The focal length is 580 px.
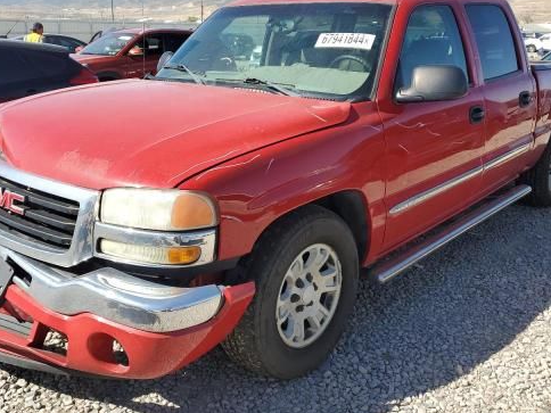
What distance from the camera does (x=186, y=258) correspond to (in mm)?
2250

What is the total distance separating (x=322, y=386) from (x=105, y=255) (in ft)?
4.30

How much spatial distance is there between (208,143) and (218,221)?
0.36 metres

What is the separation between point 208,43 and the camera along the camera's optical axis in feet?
12.8

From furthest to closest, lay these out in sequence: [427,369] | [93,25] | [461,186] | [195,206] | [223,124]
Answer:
[93,25] → [461,186] → [427,369] → [223,124] → [195,206]

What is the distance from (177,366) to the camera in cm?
232

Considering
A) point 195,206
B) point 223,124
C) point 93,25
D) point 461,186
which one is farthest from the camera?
point 93,25

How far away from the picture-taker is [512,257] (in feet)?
15.2

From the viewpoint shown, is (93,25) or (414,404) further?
(93,25)

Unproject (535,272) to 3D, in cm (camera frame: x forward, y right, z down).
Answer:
(438, 193, 49)

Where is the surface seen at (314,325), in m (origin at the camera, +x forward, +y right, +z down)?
(2.98, 0.20, 0.60)

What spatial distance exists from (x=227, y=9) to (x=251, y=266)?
2401 mm

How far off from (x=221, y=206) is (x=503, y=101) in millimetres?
2833

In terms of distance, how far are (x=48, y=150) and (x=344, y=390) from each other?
1.80 m

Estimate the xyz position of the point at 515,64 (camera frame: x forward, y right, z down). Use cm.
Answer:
(464, 190, -113)

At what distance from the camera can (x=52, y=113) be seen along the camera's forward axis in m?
2.87

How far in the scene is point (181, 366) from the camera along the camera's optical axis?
2.36 m

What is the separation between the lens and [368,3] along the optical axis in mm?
3492

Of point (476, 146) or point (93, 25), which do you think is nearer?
point (476, 146)

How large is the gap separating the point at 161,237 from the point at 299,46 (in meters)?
1.76

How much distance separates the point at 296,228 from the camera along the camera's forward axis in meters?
2.62

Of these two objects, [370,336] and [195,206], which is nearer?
[195,206]

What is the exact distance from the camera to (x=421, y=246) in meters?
3.63
